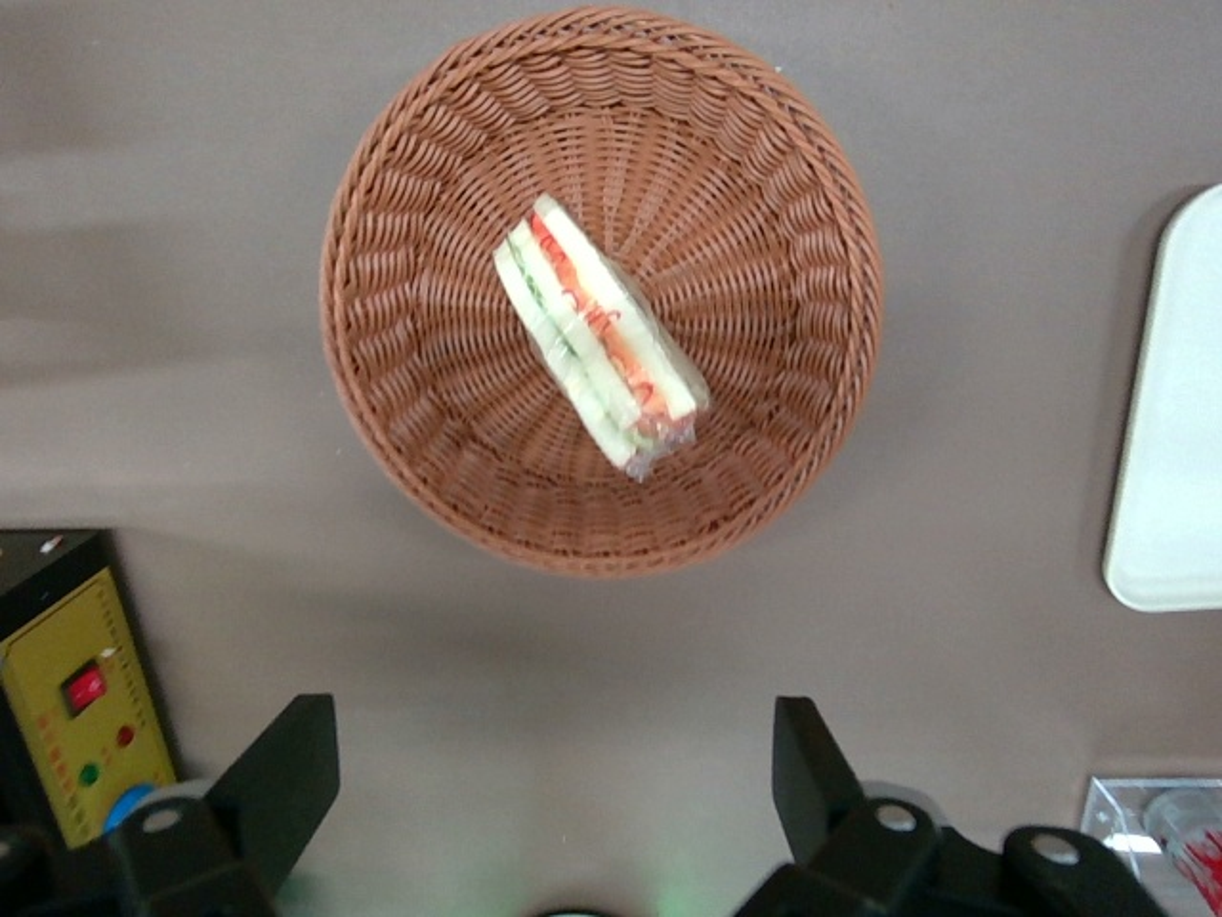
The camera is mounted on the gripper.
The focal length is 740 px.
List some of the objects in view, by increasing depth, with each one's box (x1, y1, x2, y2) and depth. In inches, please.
wrapped sandwich: [495, 195, 710, 481]; 13.1 in
brown wicker basket: [321, 8, 882, 577]; 15.4 in
yellow black control box: [0, 531, 176, 848]; 18.7 in
white plastic tray: [1104, 185, 1222, 611]; 18.8 in

